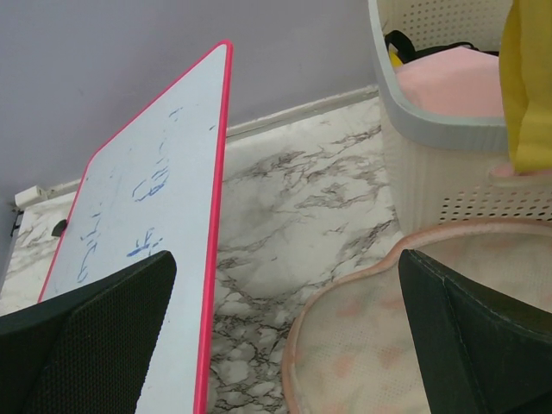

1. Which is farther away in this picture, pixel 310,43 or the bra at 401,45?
Pixel 310,43.
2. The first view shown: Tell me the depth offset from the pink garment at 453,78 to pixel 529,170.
Approx. -14.7 cm.
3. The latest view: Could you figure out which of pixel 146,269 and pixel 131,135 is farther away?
Pixel 131,135.
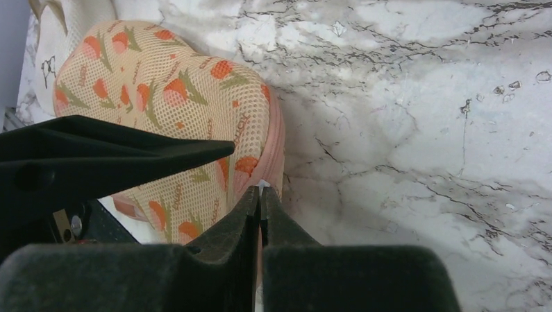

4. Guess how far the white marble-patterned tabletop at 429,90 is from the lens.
Approx. 18.2 cm.
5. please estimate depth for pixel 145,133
Approx. 14.2 cm.
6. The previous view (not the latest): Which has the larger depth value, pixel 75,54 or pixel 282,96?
Pixel 282,96.
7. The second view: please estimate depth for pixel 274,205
Approx. 11.3 cm.
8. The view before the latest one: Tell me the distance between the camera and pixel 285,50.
Approx. 54.9 cm.
